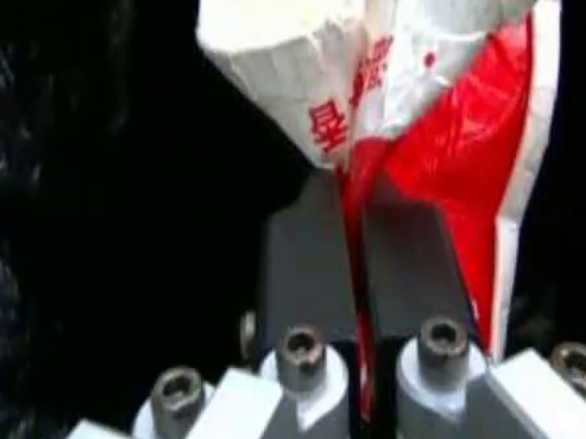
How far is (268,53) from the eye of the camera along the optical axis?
0.114 meters

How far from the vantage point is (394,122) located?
11.7 cm

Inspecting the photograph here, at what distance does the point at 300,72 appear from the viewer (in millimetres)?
116

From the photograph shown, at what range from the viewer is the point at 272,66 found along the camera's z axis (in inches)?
4.54

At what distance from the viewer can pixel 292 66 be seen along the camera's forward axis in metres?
0.116
